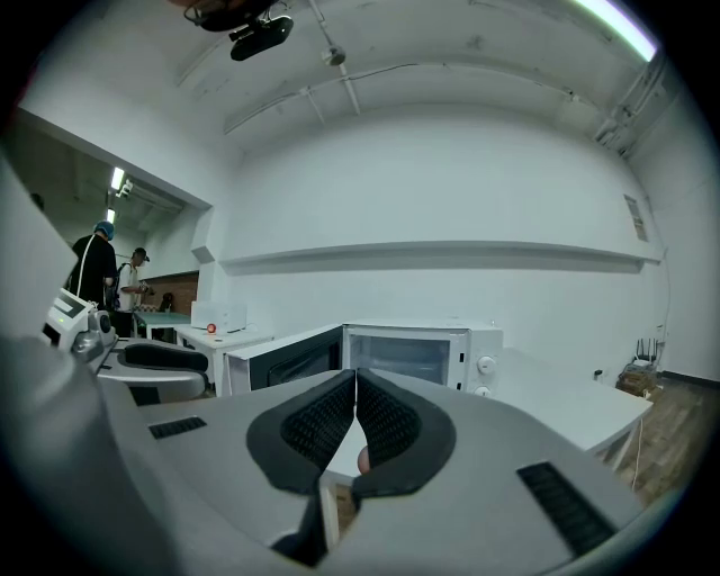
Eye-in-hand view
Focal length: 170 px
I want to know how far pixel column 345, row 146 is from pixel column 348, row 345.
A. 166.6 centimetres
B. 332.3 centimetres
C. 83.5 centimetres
A
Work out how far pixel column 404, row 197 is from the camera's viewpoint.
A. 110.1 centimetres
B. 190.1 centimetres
A
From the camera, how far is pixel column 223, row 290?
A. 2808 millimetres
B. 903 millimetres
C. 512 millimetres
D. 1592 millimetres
D
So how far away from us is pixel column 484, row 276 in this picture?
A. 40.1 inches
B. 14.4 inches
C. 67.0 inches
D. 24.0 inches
A
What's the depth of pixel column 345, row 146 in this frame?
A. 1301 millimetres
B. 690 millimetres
A
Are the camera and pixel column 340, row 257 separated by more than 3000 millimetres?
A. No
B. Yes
A
